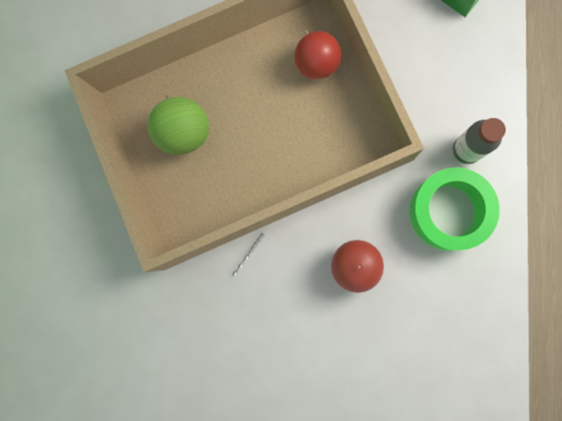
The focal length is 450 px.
Give an estimate of the distance between the bottle seen at x=479, y=140 and point x=434, y=234. Use centimetres.
about 13.4 centimetres
how far behind the bottle seen at x=479, y=140, depth-wise, is point x=200, y=174, in centimetres?
about 12.2 centimetres
how far away is point x=434, y=234 from the camera in this shot
Use centimetres.
about 58.9 centimetres
camera-to-point x=149, y=102 minus camera-to-point x=355, y=17, in centimetres?
about 9.6 centimetres
Estimate the camera's range to point x=540, y=41. Use centimetres.
about 154.9 centimetres
Q: distance between point x=149, y=102 and point x=62, y=240, in centimetres?
about 24.4 centimetres
From the camera, how far is point x=62, y=240, in centimetres?
about 69.4 centimetres
